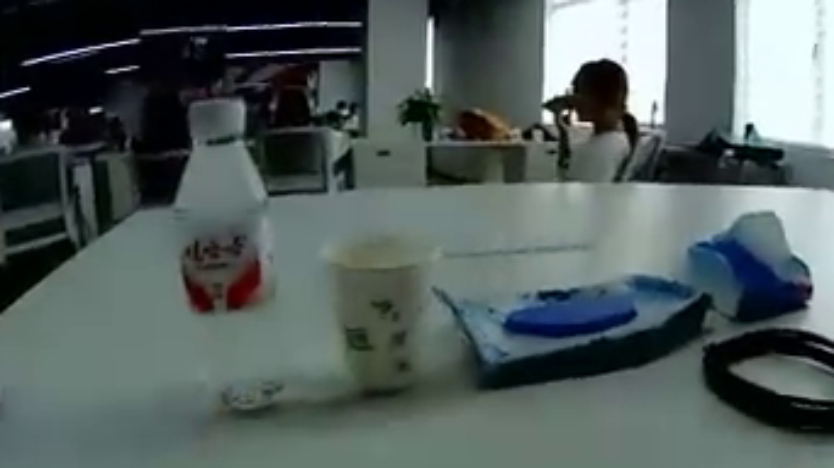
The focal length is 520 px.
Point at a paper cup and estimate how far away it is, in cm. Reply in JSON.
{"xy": [381, 274], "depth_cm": 27.5}
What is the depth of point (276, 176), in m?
3.01
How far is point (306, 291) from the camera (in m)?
0.48
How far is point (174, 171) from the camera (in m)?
2.22
